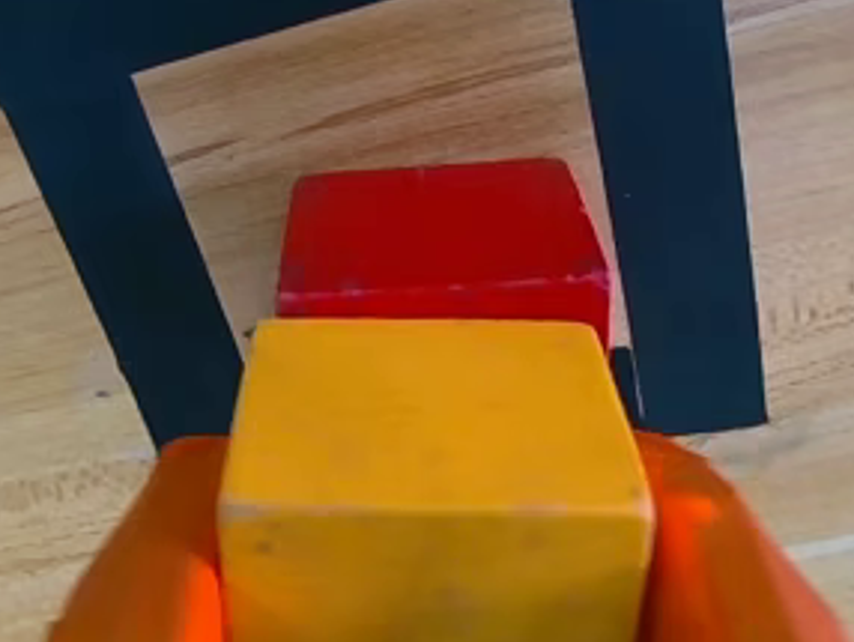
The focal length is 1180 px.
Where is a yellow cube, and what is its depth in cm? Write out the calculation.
Pixel: (431, 512)
Opposite edges: (222, 543), (649, 543)
Span in pixels = 649 - 222 = 427 px
True span ≈ 4.0 cm
Depth = focal length · true span / span in pixels = 1180 · 4.0 / 427 = 11.1 cm
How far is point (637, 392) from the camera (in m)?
0.192
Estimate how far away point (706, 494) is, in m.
0.122
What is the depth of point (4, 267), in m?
0.183
